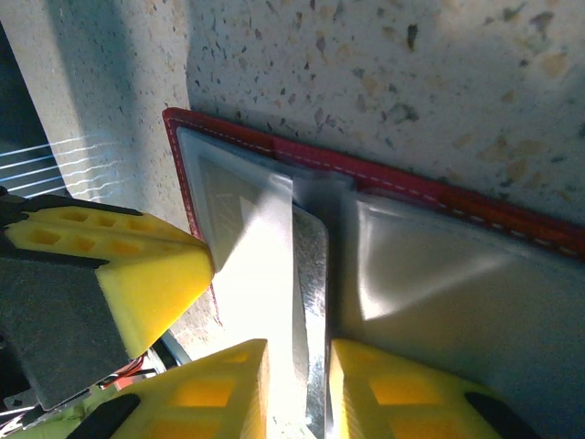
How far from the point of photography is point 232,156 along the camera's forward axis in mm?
97

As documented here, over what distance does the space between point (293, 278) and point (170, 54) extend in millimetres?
86

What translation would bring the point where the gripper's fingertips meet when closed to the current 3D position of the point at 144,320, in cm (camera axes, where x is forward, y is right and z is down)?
(2.1, -4.9, -0.3)

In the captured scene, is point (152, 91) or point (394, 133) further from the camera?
point (152, 91)

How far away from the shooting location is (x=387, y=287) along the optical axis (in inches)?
2.88

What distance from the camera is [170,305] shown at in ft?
0.398

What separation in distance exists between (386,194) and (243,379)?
4.5cm

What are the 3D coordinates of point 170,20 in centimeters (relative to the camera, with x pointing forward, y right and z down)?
(11.1, -3.9, -6.4)

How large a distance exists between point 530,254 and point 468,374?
0.030 meters

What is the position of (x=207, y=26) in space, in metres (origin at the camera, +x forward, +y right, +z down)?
(0.097, -0.023, -0.054)

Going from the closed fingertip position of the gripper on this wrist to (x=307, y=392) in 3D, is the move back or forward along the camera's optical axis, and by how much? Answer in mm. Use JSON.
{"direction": "forward", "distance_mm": 19}

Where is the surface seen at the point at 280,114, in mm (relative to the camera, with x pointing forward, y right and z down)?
(87, -3, -26)

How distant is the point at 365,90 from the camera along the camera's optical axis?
0.066 m

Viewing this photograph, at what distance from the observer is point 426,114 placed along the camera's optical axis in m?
0.058

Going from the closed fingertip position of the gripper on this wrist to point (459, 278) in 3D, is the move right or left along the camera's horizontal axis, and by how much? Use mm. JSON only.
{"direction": "right", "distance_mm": 27}

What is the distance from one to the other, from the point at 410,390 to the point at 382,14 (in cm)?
6.7

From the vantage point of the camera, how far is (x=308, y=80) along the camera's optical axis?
0.076 m

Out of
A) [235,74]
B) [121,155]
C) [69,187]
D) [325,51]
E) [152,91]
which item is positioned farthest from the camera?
[69,187]

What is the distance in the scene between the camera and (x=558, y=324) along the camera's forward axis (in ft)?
0.169

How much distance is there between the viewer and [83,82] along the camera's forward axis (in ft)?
0.737

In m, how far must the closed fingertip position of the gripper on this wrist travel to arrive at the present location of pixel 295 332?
0.013

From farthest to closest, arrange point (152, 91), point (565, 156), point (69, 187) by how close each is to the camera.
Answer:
point (69, 187) > point (152, 91) > point (565, 156)

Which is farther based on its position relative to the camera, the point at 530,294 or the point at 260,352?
the point at 260,352

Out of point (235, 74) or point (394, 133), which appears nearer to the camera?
point (394, 133)

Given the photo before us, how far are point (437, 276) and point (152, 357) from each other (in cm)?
40.1

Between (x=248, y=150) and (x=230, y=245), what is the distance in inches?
1.51

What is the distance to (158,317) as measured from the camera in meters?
0.118
